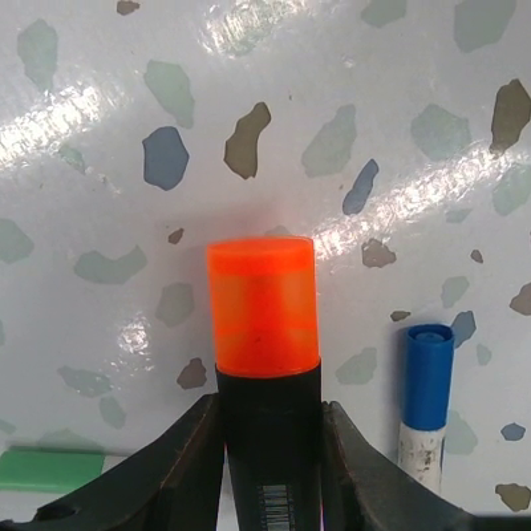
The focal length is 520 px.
Please tell me the depth of the blue cap at (426, 372) as seen from the camera.
About 0.157 meters
Give me the width of the blue cap at (426, 372), please.
About 0.014 meters
how long the blue cap at (426, 372) is?
About 0.033 meters
How far is the blue cap at (426, 372) located from the orange-capped marker at (260, 275)?
About 0.066 meters
